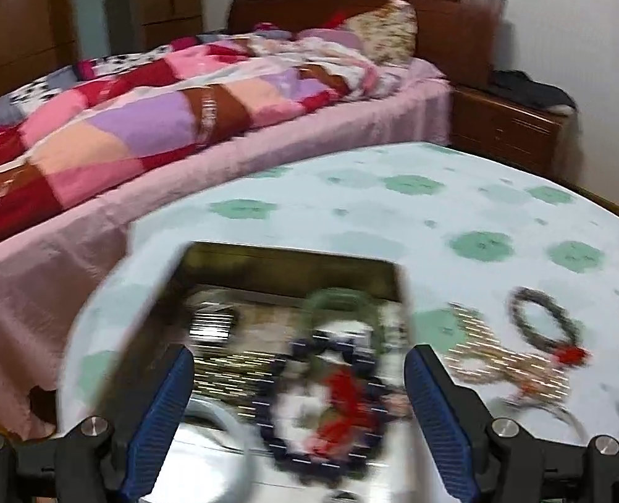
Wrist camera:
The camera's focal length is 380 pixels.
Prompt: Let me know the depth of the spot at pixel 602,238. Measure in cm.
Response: Around 33.3cm.

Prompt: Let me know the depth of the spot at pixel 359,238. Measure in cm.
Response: Around 34.6cm.

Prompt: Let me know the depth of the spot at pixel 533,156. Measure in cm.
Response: Around 138.7cm.

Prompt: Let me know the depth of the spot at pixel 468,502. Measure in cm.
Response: Around 5.9cm.

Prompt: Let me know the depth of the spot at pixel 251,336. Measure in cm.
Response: Around 24.8cm.

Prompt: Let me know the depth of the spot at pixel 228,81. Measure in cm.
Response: Around 106.7cm.

